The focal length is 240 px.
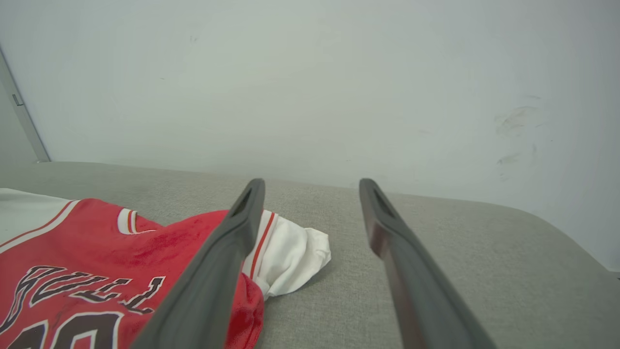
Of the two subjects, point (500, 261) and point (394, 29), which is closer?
point (500, 261)

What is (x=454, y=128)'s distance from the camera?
529 millimetres

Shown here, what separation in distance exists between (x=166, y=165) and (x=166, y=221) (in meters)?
0.454

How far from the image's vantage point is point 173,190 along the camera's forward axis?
39.1cm

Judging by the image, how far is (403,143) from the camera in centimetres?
55.9

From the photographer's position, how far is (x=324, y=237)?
261mm

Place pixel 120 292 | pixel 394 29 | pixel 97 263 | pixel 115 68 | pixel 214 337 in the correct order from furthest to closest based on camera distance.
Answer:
pixel 115 68 > pixel 394 29 > pixel 97 263 > pixel 120 292 > pixel 214 337

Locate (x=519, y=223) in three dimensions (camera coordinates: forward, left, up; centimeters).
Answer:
(35.6, -33.0, -8.0)

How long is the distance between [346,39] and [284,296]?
0.489 meters

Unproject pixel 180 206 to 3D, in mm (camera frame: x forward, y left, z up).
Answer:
(346, 190, -50)

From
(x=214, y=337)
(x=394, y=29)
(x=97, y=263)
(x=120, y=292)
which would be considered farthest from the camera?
(x=394, y=29)

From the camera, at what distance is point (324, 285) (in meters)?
0.233

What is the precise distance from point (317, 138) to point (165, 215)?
0.373m

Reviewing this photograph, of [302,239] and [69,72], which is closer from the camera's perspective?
[302,239]

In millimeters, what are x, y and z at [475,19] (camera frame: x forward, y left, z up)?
(440, -323, 296)

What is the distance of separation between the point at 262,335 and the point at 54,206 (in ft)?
1.080

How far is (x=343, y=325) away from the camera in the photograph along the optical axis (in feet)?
0.652

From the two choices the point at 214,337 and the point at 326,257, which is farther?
the point at 326,257

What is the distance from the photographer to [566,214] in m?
0.571

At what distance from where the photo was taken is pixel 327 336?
19.1 cm

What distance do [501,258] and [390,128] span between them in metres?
0.345

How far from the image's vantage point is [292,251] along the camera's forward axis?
24.1 centimetres

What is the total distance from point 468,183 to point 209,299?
666mm
